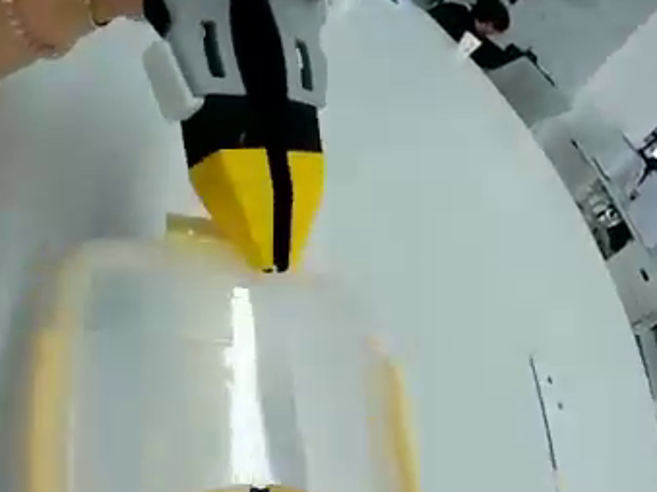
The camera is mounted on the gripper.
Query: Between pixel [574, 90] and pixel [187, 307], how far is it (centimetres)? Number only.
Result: 285.4
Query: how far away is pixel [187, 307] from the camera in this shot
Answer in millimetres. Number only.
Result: 227
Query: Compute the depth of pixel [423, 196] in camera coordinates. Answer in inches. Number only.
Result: 18.1
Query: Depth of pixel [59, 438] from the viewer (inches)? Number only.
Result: 5.7
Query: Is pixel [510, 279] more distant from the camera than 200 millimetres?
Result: yes
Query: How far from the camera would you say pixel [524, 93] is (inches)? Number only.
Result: 60.5
